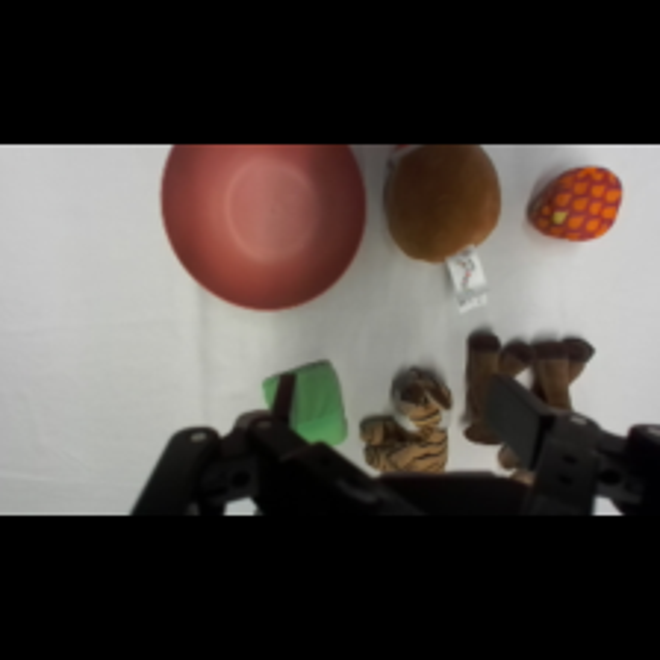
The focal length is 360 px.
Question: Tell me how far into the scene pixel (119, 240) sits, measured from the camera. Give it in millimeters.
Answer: 371 millimeters

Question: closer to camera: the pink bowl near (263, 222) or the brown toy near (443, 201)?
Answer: the brown toy

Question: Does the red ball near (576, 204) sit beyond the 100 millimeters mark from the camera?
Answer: yes

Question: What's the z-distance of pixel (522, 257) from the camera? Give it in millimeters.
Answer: 368 millimeters

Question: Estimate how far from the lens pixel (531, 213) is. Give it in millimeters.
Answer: 339 millimeters

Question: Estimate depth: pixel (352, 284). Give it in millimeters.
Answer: 380 millimeters

